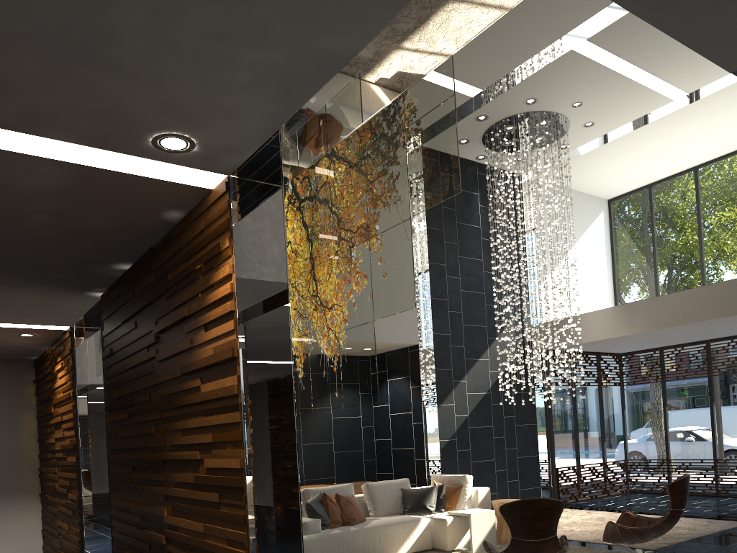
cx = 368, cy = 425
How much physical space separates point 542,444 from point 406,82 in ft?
30.5

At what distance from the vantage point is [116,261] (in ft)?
14.7

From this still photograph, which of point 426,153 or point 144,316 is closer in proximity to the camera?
point 426,153

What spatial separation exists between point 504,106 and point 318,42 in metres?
7.58

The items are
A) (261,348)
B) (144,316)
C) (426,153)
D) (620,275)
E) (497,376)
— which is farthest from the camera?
(620,275)

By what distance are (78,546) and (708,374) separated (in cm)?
1045

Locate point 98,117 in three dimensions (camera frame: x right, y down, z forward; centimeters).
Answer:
(-110, -126, 254)

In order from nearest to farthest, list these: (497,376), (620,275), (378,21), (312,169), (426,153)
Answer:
(378,21) < (426,153) < (312,169) < (497,376) < (620,275)

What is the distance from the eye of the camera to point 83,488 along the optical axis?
264 inches

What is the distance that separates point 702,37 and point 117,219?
3055mm

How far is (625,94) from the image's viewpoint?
8.57 meters

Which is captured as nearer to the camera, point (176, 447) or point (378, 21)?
point (378, 21)

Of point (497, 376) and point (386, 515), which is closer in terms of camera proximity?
point (386, 515)

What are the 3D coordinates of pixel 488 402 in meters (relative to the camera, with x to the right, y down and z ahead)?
(1.99, -0.38, 10.33)

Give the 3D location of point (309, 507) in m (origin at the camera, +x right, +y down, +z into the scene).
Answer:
(-0.64, 0.90, 6.82)

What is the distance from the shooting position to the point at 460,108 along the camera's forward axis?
8.68 m

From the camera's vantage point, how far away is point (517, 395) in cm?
1075

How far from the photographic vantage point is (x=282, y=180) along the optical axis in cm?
325

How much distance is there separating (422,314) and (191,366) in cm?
642

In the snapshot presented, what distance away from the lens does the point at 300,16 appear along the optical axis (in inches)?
78.8

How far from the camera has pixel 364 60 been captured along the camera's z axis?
225cm

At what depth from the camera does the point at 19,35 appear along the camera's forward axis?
201 centimetres

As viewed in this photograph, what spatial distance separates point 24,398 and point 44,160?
694cm
